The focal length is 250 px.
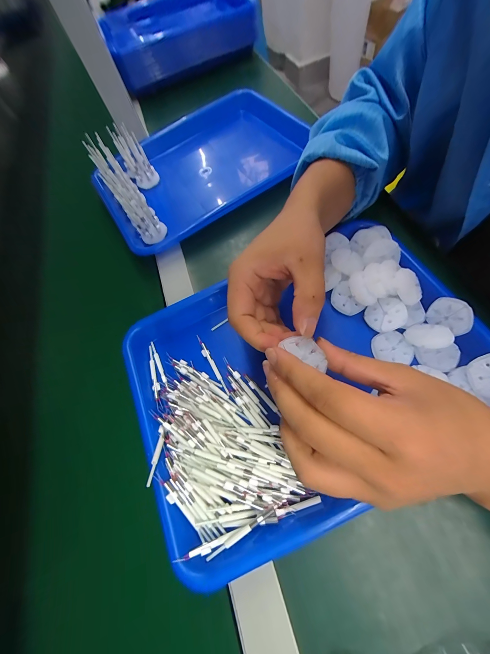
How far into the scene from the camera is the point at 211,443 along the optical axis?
235mm

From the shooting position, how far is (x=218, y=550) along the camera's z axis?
20.0 cm

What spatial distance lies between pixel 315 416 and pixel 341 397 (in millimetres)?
21

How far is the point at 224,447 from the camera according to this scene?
23.4 centimetres

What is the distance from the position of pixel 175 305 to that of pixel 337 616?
30.6 cm

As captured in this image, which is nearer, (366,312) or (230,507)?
(230,507)

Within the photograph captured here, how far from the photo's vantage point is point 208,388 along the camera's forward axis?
26.7 centimetres

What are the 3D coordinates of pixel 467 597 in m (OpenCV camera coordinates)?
(0.165, 0.200, 0.187)

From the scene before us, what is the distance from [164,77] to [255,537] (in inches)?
31.82

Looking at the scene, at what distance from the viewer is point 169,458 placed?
232 millimetres

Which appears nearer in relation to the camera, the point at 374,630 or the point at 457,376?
the point at 374,630

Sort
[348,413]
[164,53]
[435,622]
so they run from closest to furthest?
[348,413]
[435,622]
[164,53]

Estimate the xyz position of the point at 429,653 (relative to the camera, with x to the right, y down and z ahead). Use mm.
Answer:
(129, 228, 177)

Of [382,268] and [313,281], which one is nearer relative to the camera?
[313,281]

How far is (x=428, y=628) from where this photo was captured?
0.182 meters

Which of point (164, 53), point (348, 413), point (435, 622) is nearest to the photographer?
point (348, 413)

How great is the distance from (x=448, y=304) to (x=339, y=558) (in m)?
0.242

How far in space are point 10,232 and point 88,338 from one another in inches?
29.53

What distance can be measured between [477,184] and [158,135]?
18.68 inches

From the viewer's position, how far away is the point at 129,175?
445mm

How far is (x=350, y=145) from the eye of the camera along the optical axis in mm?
258

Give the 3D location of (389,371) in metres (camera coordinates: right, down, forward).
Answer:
(0.098, 0.030, 0.172)

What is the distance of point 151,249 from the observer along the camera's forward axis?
1.114 ft
